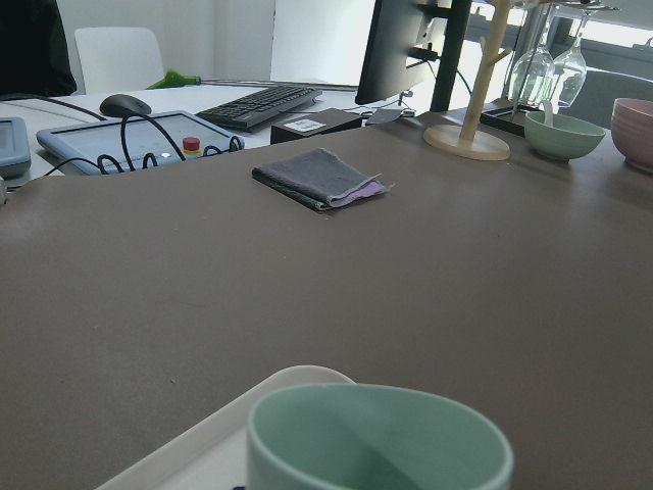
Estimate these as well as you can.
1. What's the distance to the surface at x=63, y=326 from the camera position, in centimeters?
I'd say 31.7cm.
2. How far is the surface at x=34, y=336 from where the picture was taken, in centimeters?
About 30.6cm.
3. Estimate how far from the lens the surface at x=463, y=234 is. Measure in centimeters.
52.0cm, roughly.
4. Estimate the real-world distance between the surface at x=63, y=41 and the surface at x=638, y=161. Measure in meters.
My estimate is 1.406m.
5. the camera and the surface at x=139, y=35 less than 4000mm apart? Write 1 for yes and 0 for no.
1
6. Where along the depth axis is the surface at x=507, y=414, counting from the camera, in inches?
It's 12.0in away.
